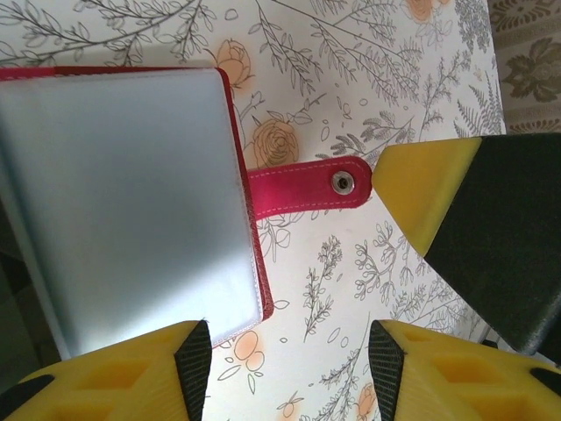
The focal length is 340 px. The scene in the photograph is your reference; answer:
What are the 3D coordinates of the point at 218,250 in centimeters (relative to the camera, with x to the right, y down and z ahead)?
(-2.4, 1.4, 12.5)

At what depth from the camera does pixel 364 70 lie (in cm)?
19.8

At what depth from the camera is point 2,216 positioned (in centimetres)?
8.5

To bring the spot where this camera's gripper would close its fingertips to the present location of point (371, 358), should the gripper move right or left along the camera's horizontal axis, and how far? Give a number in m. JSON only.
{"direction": "right", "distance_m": 0.022}

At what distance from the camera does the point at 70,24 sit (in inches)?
4.04

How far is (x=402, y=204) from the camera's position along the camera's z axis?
107mm

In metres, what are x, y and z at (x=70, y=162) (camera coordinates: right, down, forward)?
(-0.060, -0.014, 0.095)

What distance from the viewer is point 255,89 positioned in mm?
148

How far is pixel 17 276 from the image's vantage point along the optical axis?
8.7 centimetres

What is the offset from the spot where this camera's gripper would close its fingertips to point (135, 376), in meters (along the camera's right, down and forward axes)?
(-0.033, 0.000, -0.023)

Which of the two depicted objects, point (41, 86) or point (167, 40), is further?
point (167, 40)

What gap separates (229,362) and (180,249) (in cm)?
5.9

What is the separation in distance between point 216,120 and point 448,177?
0.08 m

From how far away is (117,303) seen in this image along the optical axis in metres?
0.10

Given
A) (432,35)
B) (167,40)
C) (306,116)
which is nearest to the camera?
(167,40)

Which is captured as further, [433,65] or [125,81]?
[433,65]

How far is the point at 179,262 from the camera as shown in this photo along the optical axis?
116mm

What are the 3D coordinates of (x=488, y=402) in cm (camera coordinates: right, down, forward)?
(3.4, 3.2, 5.7)

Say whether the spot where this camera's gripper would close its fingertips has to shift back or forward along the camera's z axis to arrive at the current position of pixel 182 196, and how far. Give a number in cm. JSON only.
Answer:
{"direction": "forward", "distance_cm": 2.2}

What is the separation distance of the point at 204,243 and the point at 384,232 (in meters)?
0.13

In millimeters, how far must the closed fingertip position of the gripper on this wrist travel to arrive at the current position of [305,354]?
88

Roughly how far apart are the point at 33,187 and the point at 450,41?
29.9 cm

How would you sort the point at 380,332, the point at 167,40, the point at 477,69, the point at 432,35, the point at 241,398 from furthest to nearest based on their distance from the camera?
the point at 477,69
the point at 432,35
the point at 241,398
the point at 167,40
the point at 380,332

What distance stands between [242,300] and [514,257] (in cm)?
9.1

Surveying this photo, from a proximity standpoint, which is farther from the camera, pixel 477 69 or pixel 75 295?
pixel 477 69

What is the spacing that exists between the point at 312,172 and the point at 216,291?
0.06 meters

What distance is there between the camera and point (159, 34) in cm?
12.0
